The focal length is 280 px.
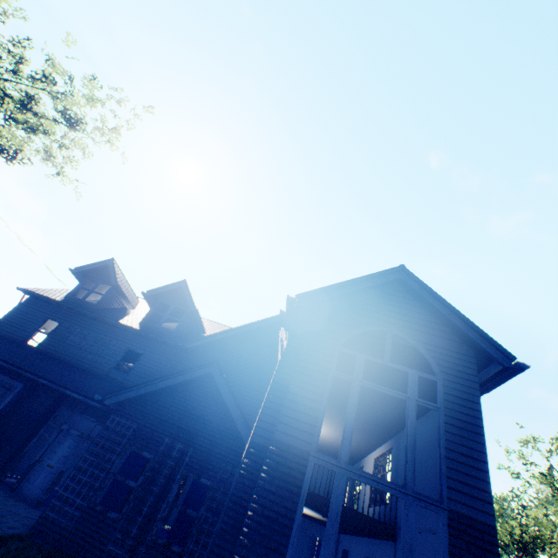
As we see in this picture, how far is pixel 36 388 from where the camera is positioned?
40.1 feet

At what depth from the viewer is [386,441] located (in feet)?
42.4

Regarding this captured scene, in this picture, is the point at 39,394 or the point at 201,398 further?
the point at 39,394

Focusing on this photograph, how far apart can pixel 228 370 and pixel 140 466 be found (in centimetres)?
492

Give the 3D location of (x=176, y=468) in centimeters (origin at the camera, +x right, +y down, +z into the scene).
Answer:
(-306, 566, 833)

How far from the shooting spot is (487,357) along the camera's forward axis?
6758 millimetres

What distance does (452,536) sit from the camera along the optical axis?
187 inches

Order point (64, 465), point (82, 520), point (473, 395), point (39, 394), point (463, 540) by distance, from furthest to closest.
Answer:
point (39, 394)
point (64, 465)
point (82, 520)
point (473, 395)
point (463, 540)

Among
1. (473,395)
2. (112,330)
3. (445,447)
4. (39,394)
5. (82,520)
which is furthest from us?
(112,330)

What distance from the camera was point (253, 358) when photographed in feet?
43.7

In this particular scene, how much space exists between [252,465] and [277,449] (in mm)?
1280

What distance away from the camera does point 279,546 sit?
15.2ft

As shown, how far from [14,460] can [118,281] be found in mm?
8606

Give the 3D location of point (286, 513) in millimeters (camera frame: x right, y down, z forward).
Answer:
(130, 4129, 4902)

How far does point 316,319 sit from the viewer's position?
757cm

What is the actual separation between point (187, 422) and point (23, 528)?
458 centimetres

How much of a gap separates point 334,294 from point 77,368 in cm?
1243

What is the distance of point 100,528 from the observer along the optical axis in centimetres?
743

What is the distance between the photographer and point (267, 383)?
495 inches

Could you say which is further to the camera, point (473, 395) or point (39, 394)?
point (39, 394)

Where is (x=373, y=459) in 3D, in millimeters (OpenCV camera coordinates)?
(4800, 9179, 14156)

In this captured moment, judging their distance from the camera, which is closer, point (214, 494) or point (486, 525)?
point (486, 525)

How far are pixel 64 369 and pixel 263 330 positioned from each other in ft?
29.7
